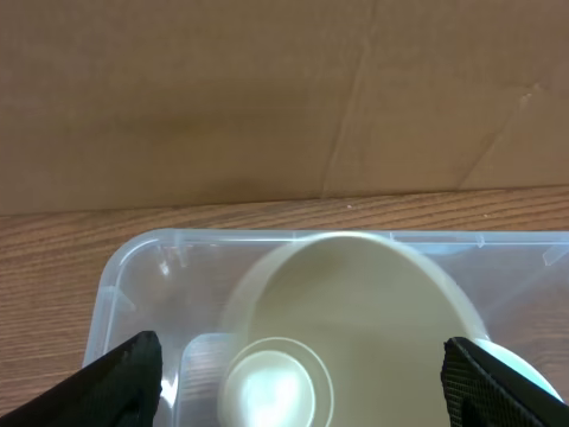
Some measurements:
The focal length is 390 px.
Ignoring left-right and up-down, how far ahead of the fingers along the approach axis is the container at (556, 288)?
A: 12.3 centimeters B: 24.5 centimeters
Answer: A
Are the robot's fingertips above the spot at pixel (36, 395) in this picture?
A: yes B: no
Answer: A
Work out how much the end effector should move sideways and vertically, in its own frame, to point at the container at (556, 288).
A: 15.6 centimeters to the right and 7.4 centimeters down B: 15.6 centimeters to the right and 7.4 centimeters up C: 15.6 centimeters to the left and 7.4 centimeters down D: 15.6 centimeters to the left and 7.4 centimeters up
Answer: A
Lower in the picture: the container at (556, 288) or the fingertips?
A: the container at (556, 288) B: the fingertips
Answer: B
